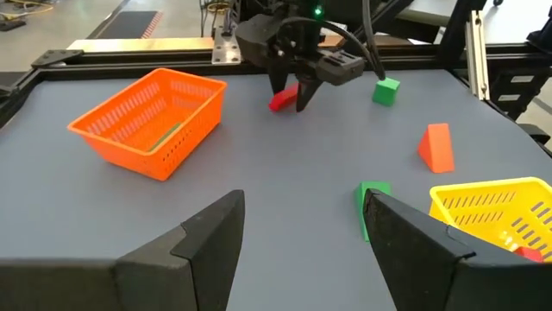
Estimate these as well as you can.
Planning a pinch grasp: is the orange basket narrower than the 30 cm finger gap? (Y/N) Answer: Y
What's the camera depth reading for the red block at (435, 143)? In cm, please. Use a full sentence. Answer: The camera is separated from the red block at (435, 143) by 33.3 cm.
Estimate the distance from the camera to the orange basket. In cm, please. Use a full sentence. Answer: The z-distance from the camera to the orange basket is 38.5 cm.
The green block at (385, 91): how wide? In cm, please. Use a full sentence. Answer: The green block at (385, 91) measures 3.2 cm across.
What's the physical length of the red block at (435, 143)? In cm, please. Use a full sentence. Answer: The estimated length of the red block at (435, 143) is 5.8 cm.
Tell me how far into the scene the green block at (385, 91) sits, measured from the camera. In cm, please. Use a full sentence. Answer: From the look of it, the green block at (385, 91) is 42.6 cm from the camera.
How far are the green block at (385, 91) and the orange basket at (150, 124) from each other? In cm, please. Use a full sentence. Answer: The actual distance between the green block at (385, 91) and the orange basket at (150, 124) is close to 34.8 cm.
